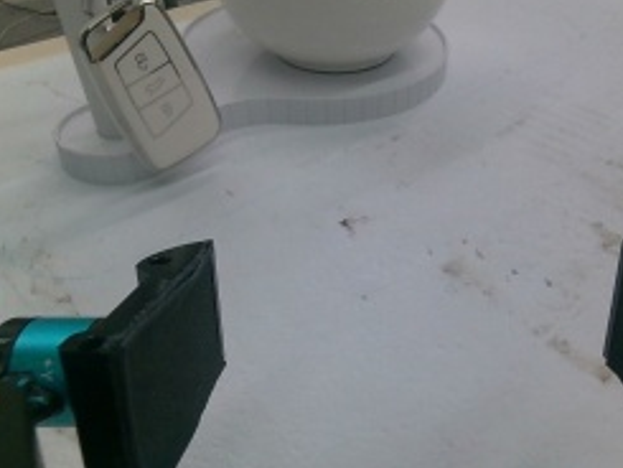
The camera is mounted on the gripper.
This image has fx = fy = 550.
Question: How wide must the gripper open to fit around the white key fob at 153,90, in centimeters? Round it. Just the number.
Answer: 4

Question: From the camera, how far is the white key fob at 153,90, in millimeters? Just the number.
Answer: 234

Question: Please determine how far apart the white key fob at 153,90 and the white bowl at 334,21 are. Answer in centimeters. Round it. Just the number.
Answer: 10

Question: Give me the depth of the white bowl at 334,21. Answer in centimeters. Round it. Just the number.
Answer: 28

